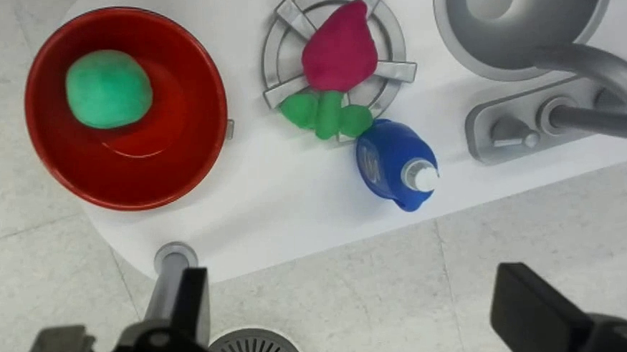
grip width for the plushy:
6.5 cm
the counter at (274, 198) camera depth:
50.7 cm
estimated 3D distance, the counter to the plushy at (109, 89):
18.3 cm
